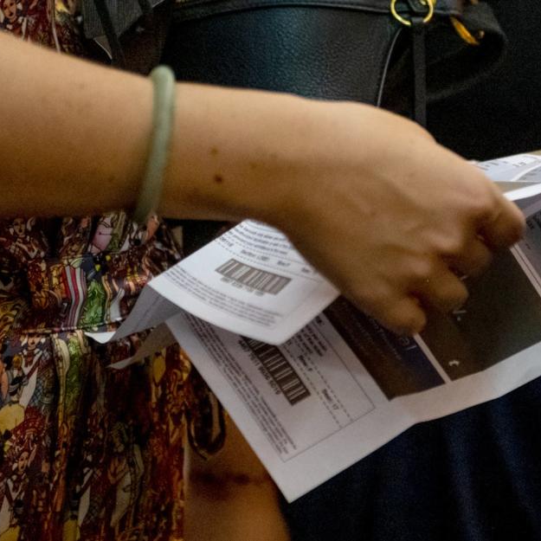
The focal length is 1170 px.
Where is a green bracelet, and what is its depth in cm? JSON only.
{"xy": [157, 142], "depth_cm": 46.2}
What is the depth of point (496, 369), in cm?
58.2
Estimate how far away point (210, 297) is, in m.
0.550
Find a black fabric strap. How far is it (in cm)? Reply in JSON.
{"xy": [419, 70], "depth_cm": 72.3}
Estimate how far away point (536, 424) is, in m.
0.673
